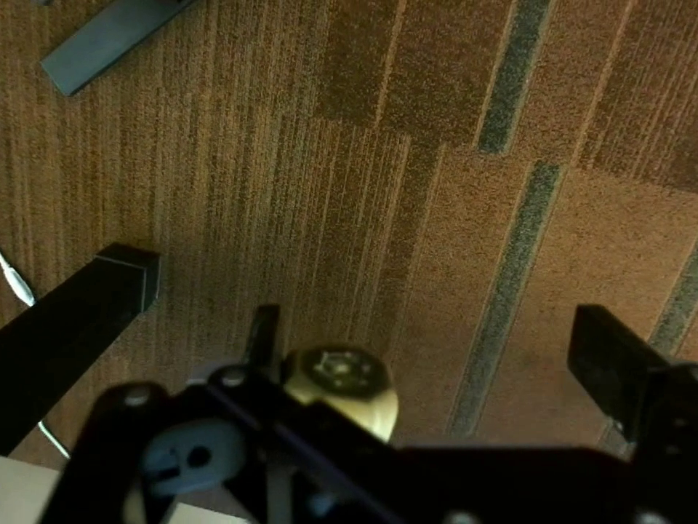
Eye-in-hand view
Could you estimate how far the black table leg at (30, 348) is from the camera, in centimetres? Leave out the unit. 76
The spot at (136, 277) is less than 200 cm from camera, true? Yes.
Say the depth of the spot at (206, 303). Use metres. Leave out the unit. 1.14
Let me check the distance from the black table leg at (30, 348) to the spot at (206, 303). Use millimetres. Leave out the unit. 414
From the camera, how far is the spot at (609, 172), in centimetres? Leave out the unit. 98
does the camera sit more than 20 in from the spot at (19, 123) Yes.
